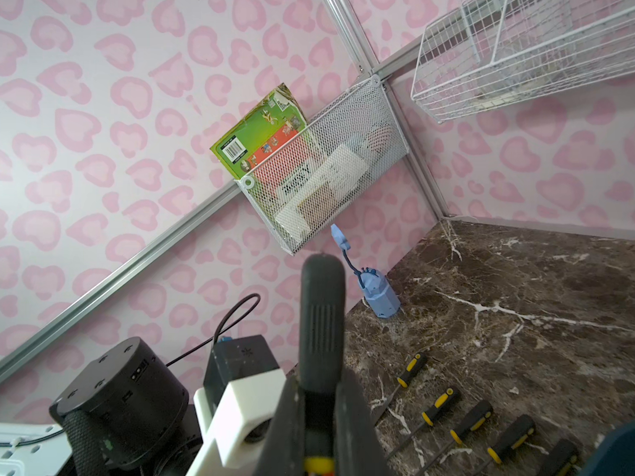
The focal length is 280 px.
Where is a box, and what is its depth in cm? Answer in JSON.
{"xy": [273, 121], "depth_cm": 55.8}
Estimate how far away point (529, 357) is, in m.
0.385
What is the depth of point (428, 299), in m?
0.572
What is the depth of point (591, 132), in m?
0.419
